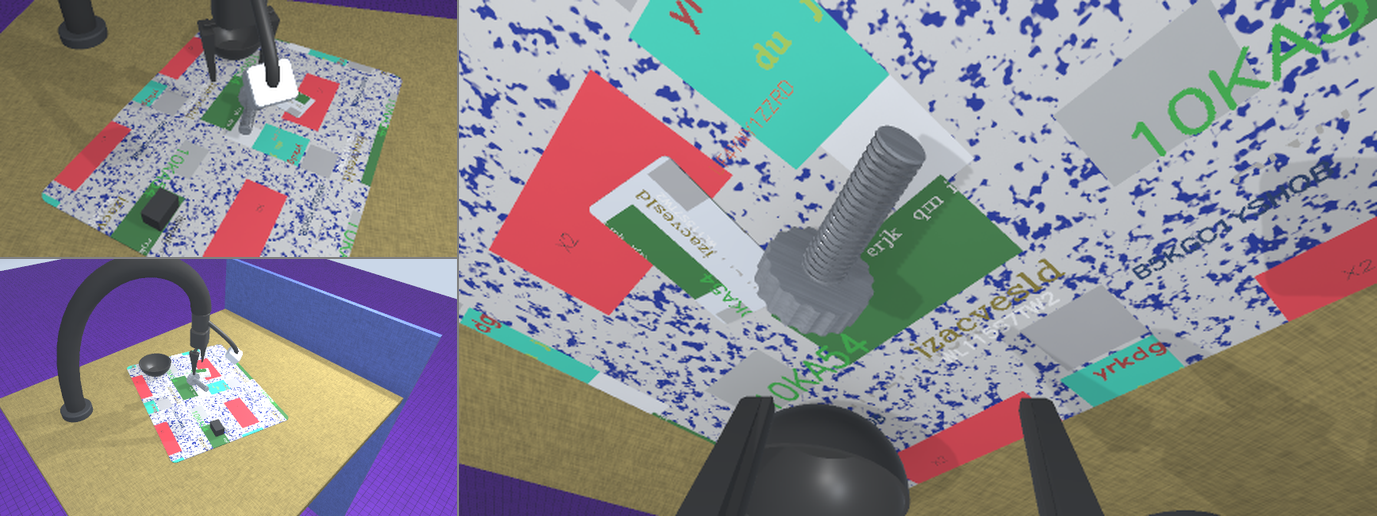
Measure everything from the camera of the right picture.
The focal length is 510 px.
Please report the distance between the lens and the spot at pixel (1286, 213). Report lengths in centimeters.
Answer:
21.0 centimeters
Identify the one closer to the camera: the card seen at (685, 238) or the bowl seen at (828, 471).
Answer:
the card
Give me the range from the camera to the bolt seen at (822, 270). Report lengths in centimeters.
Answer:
20.0 centimeters
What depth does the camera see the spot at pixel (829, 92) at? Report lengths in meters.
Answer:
0.188 meters
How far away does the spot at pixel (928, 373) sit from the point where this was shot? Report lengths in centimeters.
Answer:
28.9 centimeters
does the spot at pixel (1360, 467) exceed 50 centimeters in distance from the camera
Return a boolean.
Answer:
false
